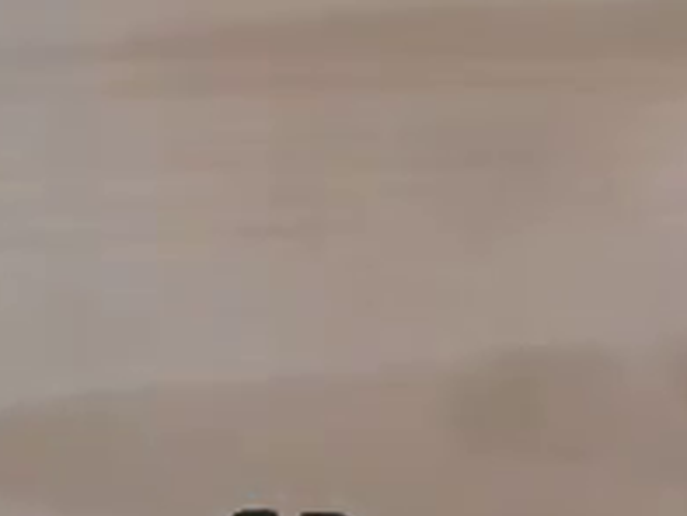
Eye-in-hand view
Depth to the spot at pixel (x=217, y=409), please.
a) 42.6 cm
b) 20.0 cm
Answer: b) 20.0 cm
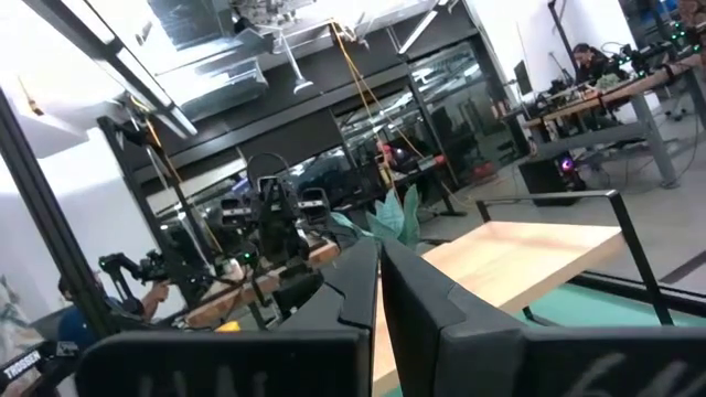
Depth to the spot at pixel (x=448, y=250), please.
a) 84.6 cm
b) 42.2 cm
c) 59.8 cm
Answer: b) 42.2 cm
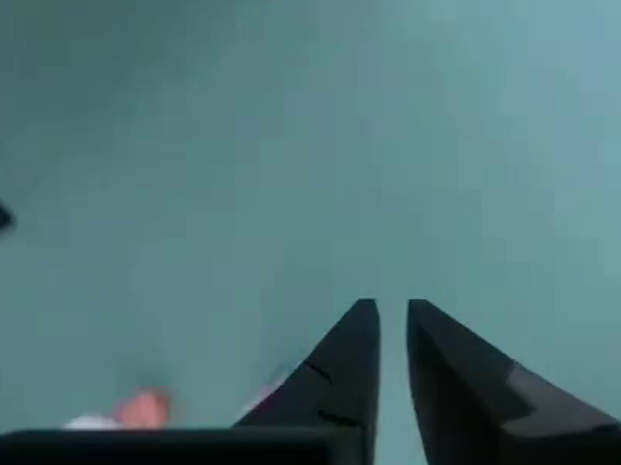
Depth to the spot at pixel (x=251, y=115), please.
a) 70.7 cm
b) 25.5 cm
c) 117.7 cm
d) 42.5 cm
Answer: b) 25.5 cm
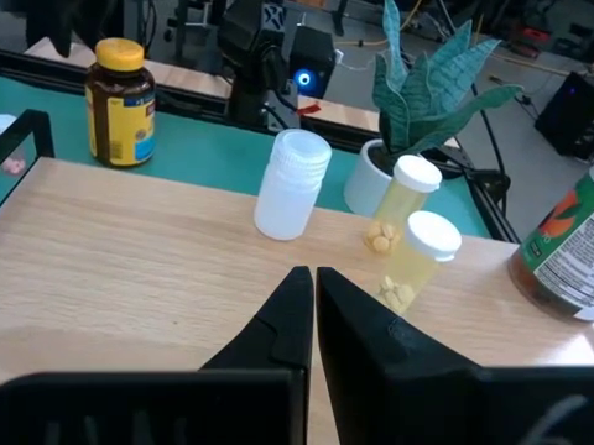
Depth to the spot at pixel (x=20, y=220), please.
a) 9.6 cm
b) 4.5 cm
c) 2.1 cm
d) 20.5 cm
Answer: d) 20.5 cm
